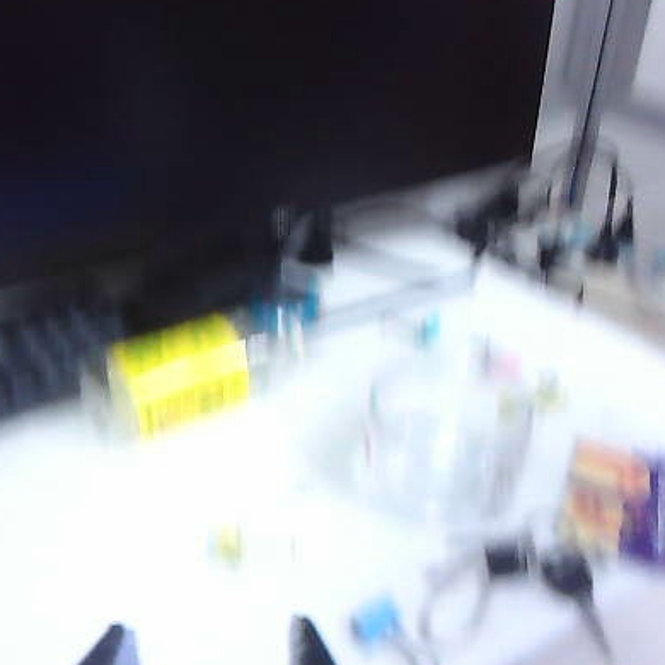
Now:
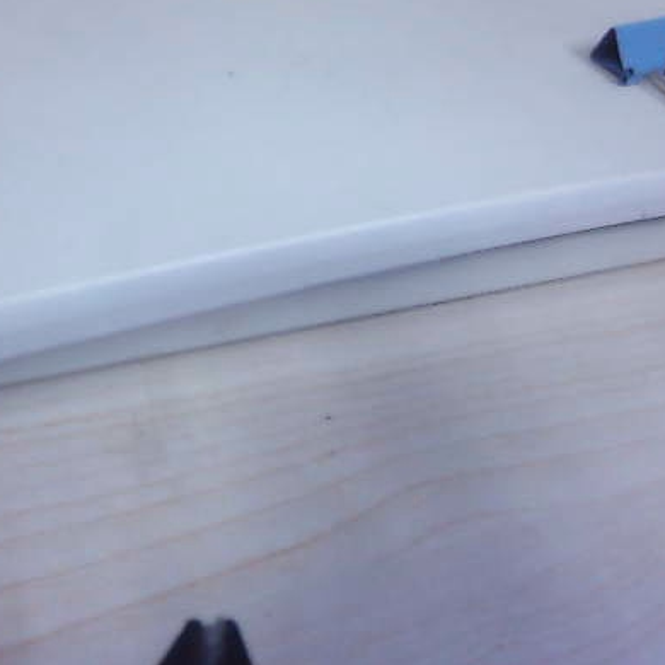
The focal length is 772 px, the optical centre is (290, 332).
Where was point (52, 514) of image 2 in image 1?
out of view
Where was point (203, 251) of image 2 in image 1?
out of view
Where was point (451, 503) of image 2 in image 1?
out of view
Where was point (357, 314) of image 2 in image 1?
out of view
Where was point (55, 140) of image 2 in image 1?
out of view
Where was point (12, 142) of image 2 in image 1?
out of view
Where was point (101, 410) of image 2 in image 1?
out of view
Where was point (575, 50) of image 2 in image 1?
[341, 621]
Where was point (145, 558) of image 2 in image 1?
out of view
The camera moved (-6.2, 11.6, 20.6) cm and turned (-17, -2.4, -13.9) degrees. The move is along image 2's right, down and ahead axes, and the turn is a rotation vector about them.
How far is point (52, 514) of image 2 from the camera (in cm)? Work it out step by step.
Match in image 1: out of view, so can't triangulate
Depth ≈ 18.0 cm
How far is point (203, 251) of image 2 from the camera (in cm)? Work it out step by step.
Match in image 1: out of view, so can't triangulate
Depth ≈ 16.1 cm
